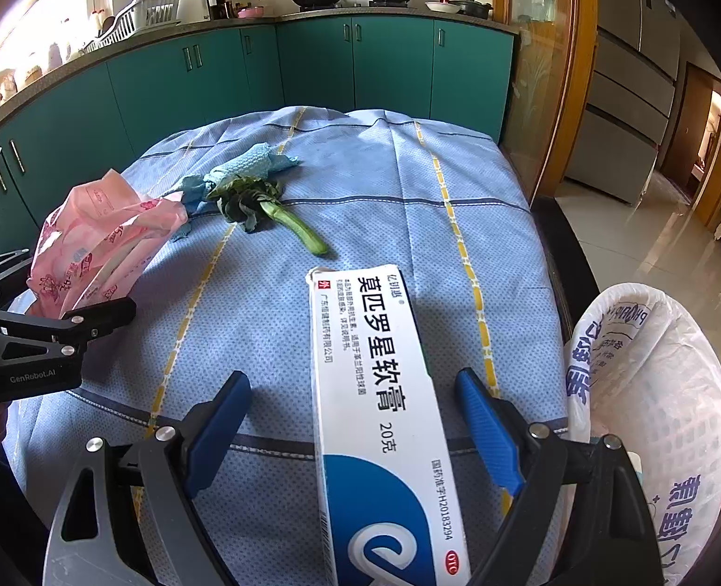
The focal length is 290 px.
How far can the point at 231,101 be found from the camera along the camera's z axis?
937mm

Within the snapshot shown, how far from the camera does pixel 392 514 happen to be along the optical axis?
2.58 inches

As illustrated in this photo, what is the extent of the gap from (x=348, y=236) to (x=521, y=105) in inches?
56.56

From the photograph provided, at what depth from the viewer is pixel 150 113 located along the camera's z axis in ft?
1.85

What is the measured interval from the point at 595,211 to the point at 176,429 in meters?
1.72

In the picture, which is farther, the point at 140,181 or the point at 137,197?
the point at 140,181

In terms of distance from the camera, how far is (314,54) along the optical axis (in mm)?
1141

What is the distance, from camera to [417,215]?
19.0 centimetres

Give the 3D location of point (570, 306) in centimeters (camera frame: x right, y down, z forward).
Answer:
(65.1, 4.1, 72.1)

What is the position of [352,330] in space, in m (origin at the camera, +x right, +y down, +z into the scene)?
(-0.003, 0.014, 0.107)

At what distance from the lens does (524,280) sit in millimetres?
152

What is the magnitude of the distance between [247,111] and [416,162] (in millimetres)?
1247

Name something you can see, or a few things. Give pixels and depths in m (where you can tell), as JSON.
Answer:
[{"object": "tiled floor", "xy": [640, 226]}, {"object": "crumpled blue cloth", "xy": [251, 165], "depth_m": 0.204}, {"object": "wilted green vegetable stalk", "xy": [265, 207], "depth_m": 0.176}, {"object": "white printed plastic bag", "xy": [649, 414]}]

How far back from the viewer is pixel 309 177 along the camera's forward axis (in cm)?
22.7

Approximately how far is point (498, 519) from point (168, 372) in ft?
0.53

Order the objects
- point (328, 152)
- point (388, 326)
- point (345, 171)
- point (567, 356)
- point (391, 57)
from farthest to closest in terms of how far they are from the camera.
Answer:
point (391, 57) → point (328, 152) → point (345, 171) → point (567, 356) → point (388, 326)

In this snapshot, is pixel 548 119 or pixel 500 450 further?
pixel 548 119

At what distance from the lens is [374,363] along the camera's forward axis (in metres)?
0.10
